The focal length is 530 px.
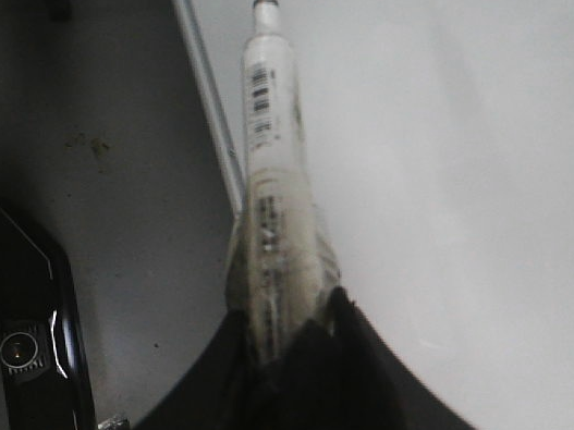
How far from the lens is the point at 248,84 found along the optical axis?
5.88 inches

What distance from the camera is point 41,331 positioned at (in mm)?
836

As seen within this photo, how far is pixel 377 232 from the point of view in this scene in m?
0.302

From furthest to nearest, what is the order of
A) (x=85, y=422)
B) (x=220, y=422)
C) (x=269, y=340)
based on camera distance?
(x=85, y=422) → (x=269, y=340) → (x=220, y=422)

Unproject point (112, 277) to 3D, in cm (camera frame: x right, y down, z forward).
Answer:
(-31.2, 11.1, 96.7)

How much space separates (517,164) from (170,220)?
2.679ft

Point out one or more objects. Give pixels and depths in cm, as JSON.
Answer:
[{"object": "marker", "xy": [275, 163], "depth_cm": 13.2}, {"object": "whiteboard", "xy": [463, 172], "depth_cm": 27.0}]

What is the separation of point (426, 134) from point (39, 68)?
953 millimetres

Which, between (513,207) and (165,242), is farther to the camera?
(165,242)

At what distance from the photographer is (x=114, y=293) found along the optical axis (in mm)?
962

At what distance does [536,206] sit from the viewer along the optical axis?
0.248 meters

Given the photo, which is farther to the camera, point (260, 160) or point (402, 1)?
point (402, 1)

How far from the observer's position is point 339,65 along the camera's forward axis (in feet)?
1.039

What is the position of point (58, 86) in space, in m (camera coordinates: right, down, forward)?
(-0.436, -0.245, 1.025)

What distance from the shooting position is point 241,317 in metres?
0.109

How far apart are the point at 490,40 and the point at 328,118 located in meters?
0.100

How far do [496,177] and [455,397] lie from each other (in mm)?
112

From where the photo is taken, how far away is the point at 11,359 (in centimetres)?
76.2
